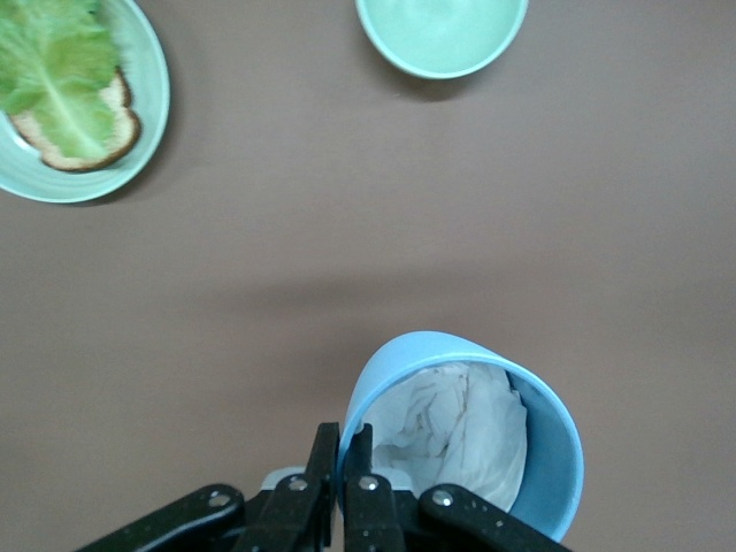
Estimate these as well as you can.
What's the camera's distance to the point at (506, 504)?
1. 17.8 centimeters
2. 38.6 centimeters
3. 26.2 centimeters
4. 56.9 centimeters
1
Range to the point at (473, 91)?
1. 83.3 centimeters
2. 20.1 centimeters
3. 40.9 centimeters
3
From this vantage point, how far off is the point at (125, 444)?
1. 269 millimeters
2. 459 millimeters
2
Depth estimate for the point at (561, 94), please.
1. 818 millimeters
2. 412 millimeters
2
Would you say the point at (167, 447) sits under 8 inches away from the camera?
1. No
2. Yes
1
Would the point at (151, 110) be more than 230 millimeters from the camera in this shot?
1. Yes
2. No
1
